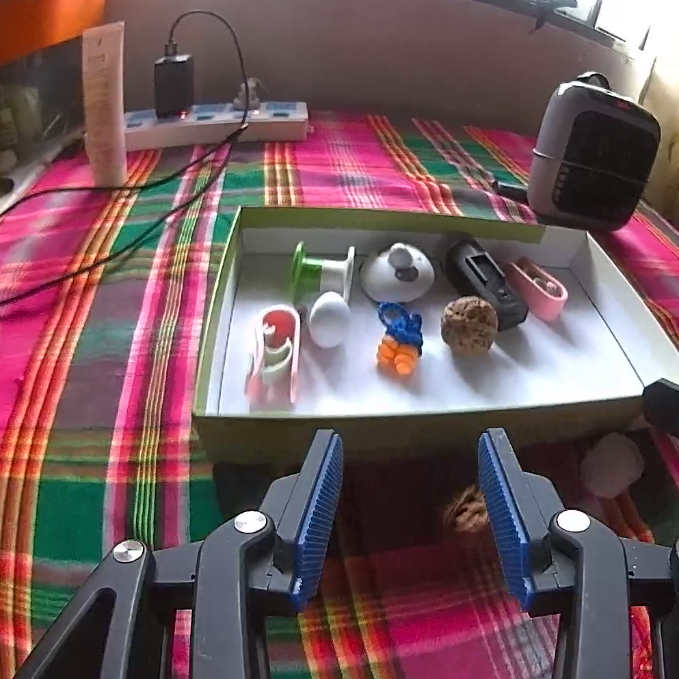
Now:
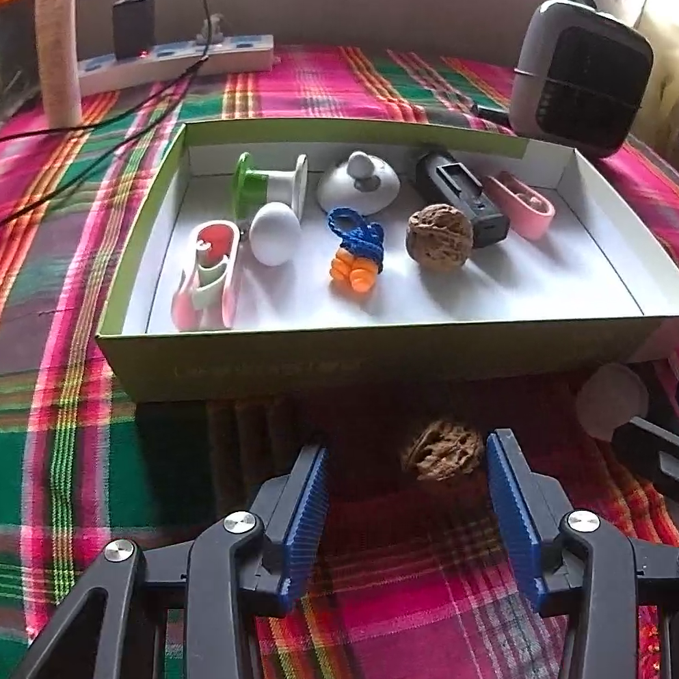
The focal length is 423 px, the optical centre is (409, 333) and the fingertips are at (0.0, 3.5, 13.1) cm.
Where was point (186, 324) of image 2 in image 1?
[257, 400]
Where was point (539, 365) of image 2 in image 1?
[553, 435]
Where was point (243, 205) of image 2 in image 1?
[299, 291]
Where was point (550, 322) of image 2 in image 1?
[563, 405]
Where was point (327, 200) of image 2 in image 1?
[371, 286]
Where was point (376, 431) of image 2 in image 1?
[421, 495]
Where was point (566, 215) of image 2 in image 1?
[578, 295]
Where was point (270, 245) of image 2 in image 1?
[326, 330]
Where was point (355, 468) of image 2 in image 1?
[403, 522]
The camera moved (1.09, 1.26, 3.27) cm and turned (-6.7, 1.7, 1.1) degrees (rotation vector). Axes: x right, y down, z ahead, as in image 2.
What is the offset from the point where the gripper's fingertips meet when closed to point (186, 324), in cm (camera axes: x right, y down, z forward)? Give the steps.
Match in image 1: (257, 400)
Lens distortion: too large to triangulate
Depth ≈ 13.6 cm
Right of the camera ≈ -8.0 cm
Down from the camera ≈ -0.3 cm
From the fingertips = (right, down, depth) − fingertips = (-8.0, -0.3, 13.6) − (0.0, 3.5, 13.1) = (-8.0, -3.8, 0.5) cm
Would the fingertips close on that exact spot? no
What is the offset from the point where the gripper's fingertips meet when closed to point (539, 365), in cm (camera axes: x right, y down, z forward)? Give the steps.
Match in image 1: (553, 435)
Lens distortion: too large to triangulate
Depth ≈ 15.8 cm
Right of the camera = (x − centre x) × depth / focal length = (539 − 409) × 15.8 / 423 = 4.9 cm
Down from the camera = (y − centre y) × depth / focal length = (365 − 333) × 15.8 / 423 = 1.2 cm
From the fingertips = (right, down, depth) − fingertips = (4.9, 1.2, 15.8) − (0.0, 3.5, 13.1) = (4.9, -2.3, 2.7) cm
Would the fingertips close on that exact spot? no
